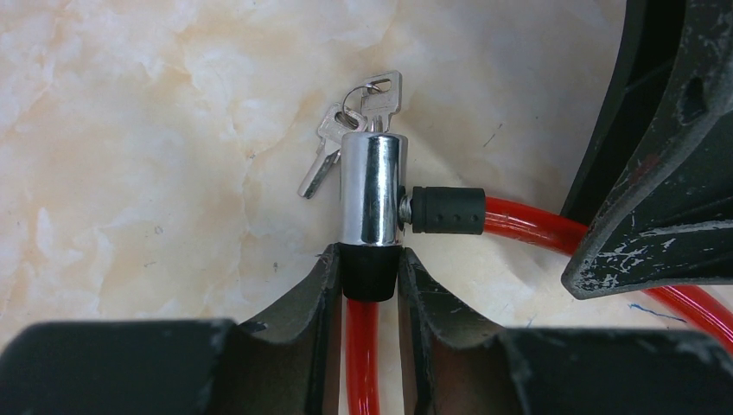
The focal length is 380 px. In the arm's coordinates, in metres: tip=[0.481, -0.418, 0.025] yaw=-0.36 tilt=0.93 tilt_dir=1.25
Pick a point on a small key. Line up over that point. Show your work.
Small key: pixel (380, 104)
Spot straight below the gripper: (372, 255)
Gap right in the image: about 0.003 m
Gap up in the image: about 0.060 m
Image right, in the arm's axes = (cos(yaw), sin(yaw)) = (cos(-0.36), sin(-0.36)) = (0.936, -0.352)
Image up, in the arm's axes = (-sin(yaw), cos(yaw)) = (0.352, 0.936)
Move = gap right * image right + gap up * image up = 0.003 * (0.936, -0.352) + 0.060 * (0.352, 0.936) = (0.024, 0.055) m
New position = tip + move = (0.481, -0.418) + (0.024, 0.055) = (0.505, -0.363) m
Distance to move = sqrt(0.024^2 + 0.055^2) = 0.060 m
Lined up already (within 0.02 m)? 0.060 >= 0.02, so no
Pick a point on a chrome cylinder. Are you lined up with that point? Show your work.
Chrome cylinder: pixel (372, 150)
Spot straight below the gripper: (372, 255)
Gap right in the image: about 0.001 m
Gap up in the image: about 0.038 m
Image right, in the arm's axes = (cos(yaw), sin(yaw)) = (cos(-0.36), sin(-0.36)) = (0.936, -0.352)
Image up, in the arm's axes = (-sin(yaw), cos(yaw)) = (0.352, 0.936)
Move = gap right * image right + gap up * image up = 0.001 * (0.936, -0.352) + 0.038 * (0.352, 0.936) = (0.014, 0.035) m
New position = tip + move = (0.481, -0.418) + (0.014, 0.035) = (0.495, -0.383) m
Distance to move = sqrt(0.014^2 + 0.035^2) = 0.038 m
Lined up (within 0.02 m)? 0.038 >= 0.02, so no
